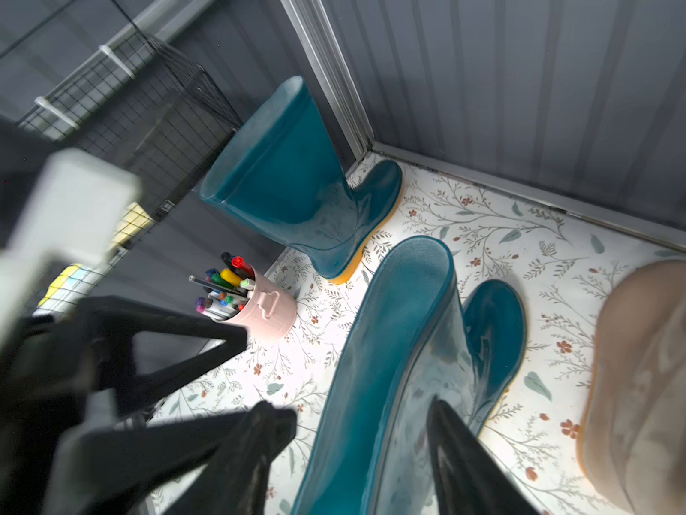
The spot at pixel (436, 71) sits 16.7 inches from the camera.
From where the picture was taken, the spot at pixel (650, 226) is about 13.9 inches away.
Of the spot at pixel (619, 179) and the spot at pixel (367, 40), the camera is farther from the spot at pixel (367, 40).
The image puts the spot at pixel (683, 44) at a depth of 9.2 inches.
Between the spot at pixel (505, 165) and the spot at pixel (170, 386), the object deeper in the scene is the spot at pixel (505, 165).
